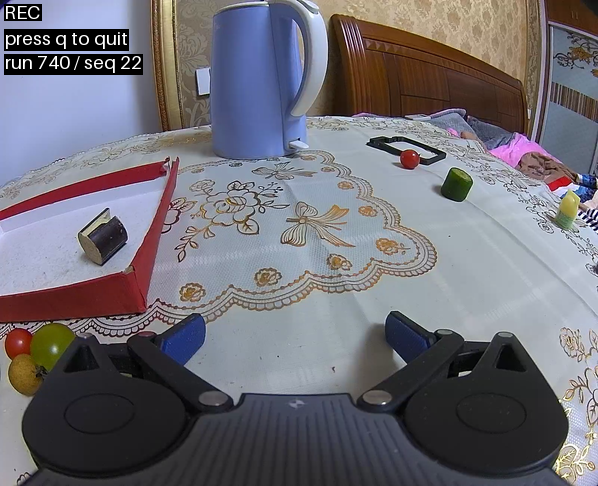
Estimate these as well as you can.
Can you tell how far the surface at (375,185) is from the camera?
Maybe 29.7cm.
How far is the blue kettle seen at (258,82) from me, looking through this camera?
It's about 31.0cm away.
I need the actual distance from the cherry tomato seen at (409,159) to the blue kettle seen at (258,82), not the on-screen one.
Estimated: 22.2cm.
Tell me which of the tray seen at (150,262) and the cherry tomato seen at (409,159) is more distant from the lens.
The cherry tomato is more distant.
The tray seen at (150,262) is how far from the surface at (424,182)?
The distance is about 30.7cm.
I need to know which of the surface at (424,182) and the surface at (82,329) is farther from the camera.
The surface at (424,182) is the more distant one.
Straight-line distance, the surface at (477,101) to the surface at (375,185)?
About 146.5cm, straight-line.
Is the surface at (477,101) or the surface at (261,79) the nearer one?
Should be the surface at (261,79).
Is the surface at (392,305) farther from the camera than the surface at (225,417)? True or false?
True
